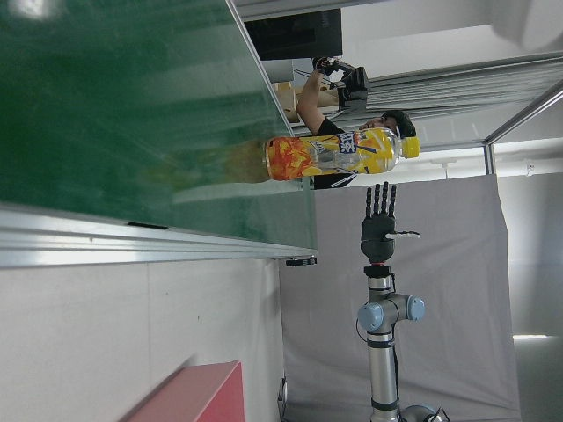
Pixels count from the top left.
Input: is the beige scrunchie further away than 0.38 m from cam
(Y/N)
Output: not in the image
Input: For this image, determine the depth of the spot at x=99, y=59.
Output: 0.182 m
